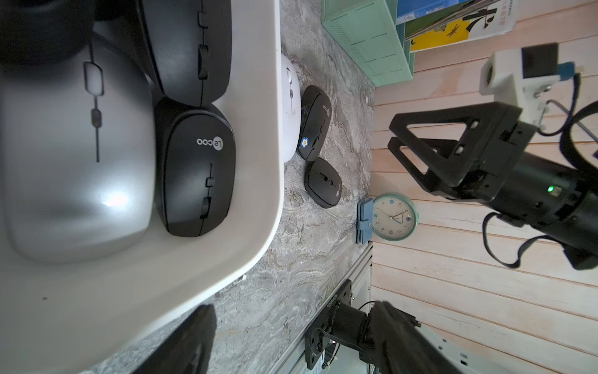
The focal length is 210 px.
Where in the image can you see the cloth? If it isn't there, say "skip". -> skip
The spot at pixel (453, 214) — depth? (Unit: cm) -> The spot at pixel (453, 214) sits about 55.5 centimeters away.
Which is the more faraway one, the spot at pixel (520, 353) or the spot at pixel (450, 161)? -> That would be the spot at pixel (520, 353).
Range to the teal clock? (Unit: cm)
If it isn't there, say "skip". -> About 56.4 centimeters from the camera.
